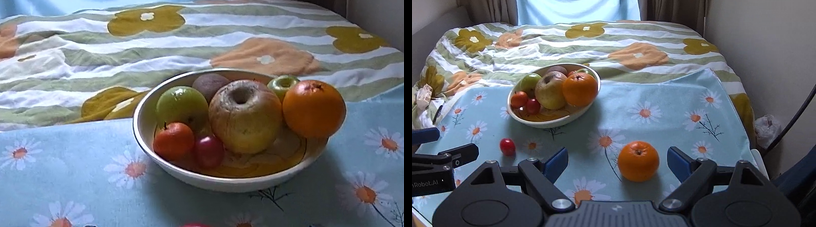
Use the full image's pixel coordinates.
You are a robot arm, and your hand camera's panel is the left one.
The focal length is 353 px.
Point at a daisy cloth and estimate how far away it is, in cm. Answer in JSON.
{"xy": [124, 201], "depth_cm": 31.4}
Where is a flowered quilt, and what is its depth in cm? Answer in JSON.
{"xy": [67, 59], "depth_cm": 94.4}
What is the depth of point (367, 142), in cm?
37.3
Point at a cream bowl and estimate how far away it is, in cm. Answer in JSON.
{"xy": [161, 163], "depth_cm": 30.0}
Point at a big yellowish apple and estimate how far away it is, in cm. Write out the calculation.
Position in the image: (244, 116)
Endpoints: (208, 117), (282, 117)
Apparent size = 282 − 208 = 74 px
True size ≈ 6.9 cm
Distance = focal length × true size ÷ apparent size = 353 × 6.9 ÷ 74 = 32.9 cm
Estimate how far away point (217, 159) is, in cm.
32.4
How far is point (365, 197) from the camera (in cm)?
31.0
